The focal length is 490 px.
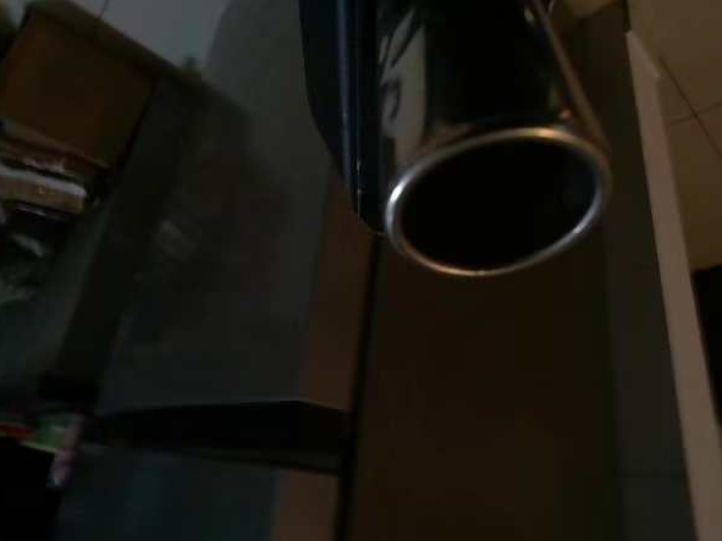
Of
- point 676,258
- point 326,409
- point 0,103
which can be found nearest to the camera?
point 326,409

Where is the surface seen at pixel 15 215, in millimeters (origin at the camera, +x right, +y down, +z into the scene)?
(-935, -149, 1301)

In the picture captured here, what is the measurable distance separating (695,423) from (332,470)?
53.1 cm

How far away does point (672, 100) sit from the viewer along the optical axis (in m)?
1.061

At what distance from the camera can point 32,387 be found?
0.904m

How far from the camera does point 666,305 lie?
67.0cm

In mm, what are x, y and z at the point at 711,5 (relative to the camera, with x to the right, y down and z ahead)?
(625, -473, 877)

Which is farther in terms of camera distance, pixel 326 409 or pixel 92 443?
pixel 92 443

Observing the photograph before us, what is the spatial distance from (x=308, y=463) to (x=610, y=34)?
91.1 centimetres

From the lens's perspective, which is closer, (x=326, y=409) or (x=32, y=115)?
(x=326, y=409)

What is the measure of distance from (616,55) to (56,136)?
3.459 ft

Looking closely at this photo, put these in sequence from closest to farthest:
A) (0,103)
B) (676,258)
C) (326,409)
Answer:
1. (326,409)
2. (676,258)
3. (0,103)

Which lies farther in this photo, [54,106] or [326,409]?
[54,106]

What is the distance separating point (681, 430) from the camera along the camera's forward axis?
0.595m

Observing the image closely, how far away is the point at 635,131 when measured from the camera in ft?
2.615

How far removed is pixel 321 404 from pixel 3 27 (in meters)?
1.202

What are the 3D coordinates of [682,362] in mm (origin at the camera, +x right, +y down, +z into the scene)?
(426, 122, 639)

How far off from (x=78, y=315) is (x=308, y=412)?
73.9cm

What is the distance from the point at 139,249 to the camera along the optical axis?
3.143 ft

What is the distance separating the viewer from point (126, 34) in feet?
3.395

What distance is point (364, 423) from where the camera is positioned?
33.6 cm

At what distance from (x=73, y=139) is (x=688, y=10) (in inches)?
46.91

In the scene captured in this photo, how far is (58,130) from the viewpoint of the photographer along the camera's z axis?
95.6 cm
